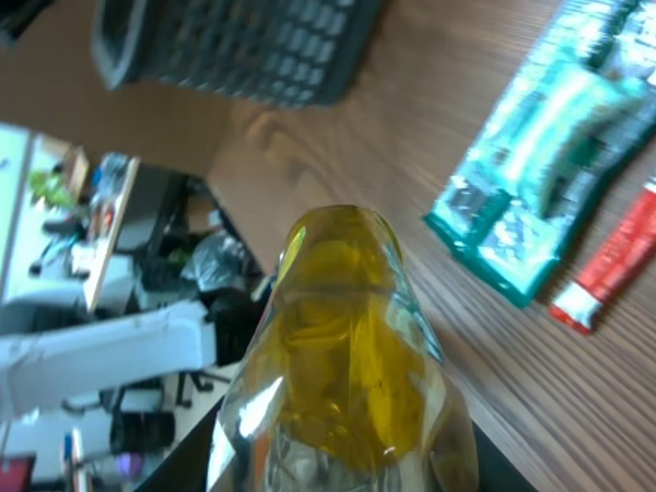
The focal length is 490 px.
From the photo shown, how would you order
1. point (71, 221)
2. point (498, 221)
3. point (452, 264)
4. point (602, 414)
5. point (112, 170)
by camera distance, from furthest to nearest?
point (71, 221) > point (112, 170) > point (452, 264) > point (498, 221) > point (602, 414)

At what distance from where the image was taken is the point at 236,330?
0.495 meters

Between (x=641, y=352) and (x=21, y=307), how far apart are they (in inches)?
92.86

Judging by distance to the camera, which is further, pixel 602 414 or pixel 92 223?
pixel 92 223

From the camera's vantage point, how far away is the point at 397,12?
0.591m

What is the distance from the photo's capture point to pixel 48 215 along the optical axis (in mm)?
2203

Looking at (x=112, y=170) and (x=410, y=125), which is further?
(x=112, y=170)

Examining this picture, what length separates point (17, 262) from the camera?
2306mm

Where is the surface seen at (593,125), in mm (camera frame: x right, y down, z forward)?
(193, -88, 346)

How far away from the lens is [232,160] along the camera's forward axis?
3.093 feet

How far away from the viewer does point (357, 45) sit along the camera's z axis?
2.078ft

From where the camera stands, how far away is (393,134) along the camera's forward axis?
571mm

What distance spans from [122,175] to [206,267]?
1.902 feet

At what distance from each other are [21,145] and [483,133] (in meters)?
2.311

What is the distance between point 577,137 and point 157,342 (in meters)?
0.398

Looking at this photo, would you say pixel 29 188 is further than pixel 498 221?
Yes

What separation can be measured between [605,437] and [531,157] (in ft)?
0.693

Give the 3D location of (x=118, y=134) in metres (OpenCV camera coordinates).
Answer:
(-0.393, -0.210, 0.922)

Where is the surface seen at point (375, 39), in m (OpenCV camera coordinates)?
(0.062, -0.265, 0.621)

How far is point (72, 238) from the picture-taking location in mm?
2189

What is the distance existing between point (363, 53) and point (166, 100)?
45.7 cm

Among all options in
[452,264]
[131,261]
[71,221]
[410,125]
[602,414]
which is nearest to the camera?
[602,414]

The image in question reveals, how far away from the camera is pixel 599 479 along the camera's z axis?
1.128 feet
